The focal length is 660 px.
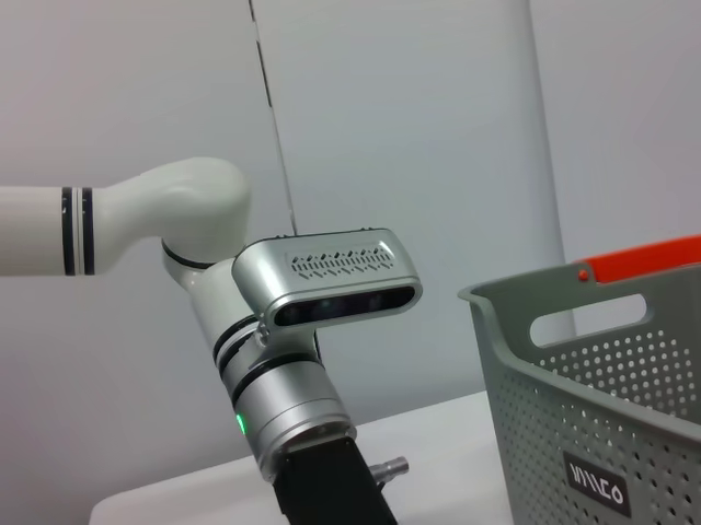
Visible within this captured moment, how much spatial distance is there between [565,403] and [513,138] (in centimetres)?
58.4

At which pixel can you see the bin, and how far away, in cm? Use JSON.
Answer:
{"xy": [613, 428], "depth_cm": 34.4}

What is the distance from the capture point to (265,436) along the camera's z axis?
40.9 cm

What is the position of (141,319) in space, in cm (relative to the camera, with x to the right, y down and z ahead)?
(-26.6, 6.9, 82.5)

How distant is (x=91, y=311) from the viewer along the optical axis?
81.0 centimetres

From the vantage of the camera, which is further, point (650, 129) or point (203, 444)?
point (203, 444)

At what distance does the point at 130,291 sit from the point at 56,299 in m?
0.084

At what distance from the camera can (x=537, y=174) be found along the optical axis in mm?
916

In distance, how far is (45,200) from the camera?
472mm

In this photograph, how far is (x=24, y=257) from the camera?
0.470 metres

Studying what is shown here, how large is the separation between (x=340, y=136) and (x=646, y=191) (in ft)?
1.230

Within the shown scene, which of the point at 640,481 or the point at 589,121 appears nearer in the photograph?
the point at 640,481

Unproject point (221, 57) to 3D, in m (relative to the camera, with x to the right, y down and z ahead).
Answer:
(-0.166, -0.254, 0.819)

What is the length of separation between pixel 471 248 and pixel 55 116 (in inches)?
21.57

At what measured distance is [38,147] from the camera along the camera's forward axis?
784mm

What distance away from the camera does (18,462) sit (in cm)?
80.4

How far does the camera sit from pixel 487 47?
2.893ft

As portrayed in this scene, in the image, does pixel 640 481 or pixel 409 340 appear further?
pixel 409 340
